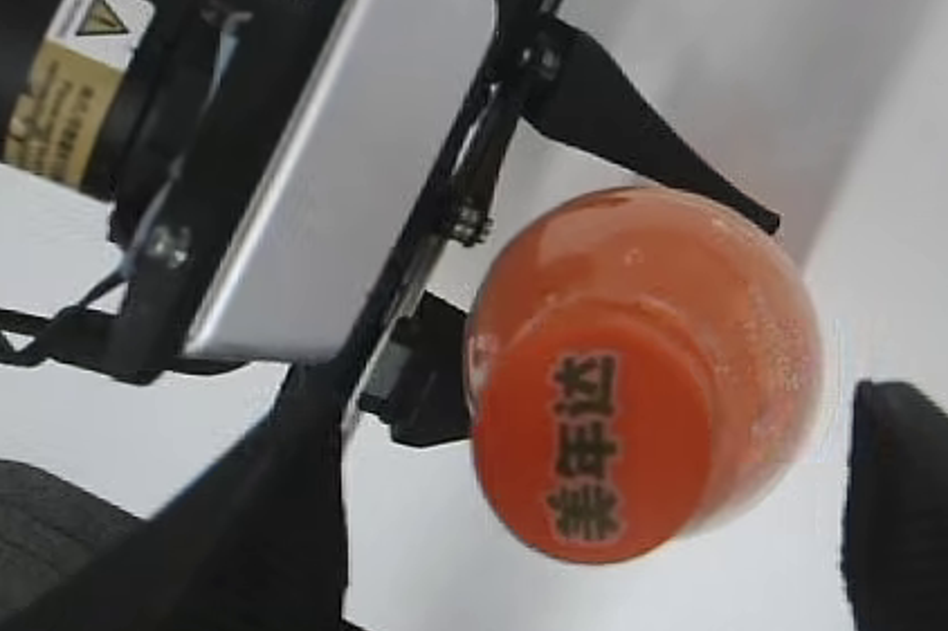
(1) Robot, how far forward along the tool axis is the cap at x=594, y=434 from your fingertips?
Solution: 0.6 centimetres
